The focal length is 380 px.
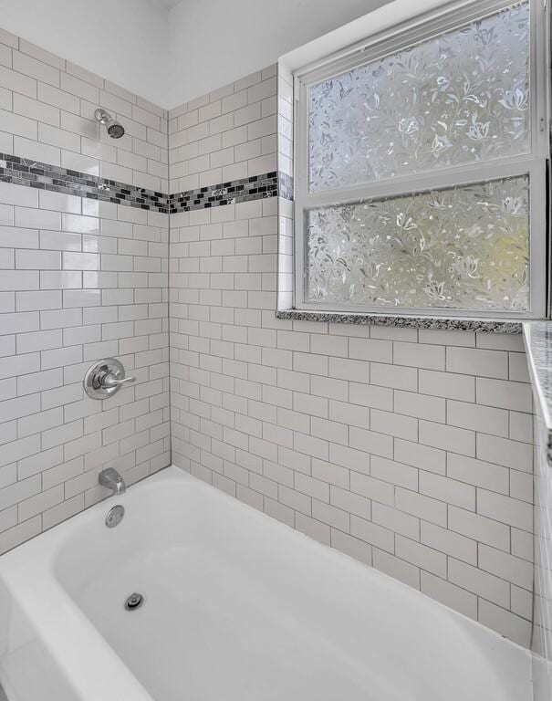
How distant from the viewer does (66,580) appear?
1617 mm

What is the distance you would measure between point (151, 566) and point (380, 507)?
122 centimetres

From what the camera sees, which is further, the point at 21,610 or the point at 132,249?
the point at 132,249

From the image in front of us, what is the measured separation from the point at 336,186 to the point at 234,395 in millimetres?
1079

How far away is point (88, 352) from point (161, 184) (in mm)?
994

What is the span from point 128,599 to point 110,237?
1.69 meters

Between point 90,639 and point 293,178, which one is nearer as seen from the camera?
point 90,639

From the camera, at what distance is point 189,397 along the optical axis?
7.06 ft

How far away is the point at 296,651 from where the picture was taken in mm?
1502

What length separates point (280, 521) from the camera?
5.85 ft

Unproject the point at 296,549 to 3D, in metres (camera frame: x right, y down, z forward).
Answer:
(0.09, 0.86, 1.66)

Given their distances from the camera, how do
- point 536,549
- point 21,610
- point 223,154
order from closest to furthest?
1. point 536,549
2. point 21,610
3. point 223,154

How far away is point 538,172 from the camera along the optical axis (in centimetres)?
120

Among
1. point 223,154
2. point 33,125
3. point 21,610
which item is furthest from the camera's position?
point 223,154

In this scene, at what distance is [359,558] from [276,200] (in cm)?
154

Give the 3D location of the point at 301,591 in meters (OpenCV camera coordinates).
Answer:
(0.11, 1.01, 1.61)

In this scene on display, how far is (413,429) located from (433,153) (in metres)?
1.00

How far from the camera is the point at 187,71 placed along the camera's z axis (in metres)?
2.01

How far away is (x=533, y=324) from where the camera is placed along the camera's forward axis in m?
1.09

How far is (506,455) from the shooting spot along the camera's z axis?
1.20 meters

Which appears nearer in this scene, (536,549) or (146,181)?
(536,549)

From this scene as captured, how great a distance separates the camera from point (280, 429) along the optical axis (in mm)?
1762

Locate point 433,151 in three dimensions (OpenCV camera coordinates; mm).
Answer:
(571, -718, 1391)
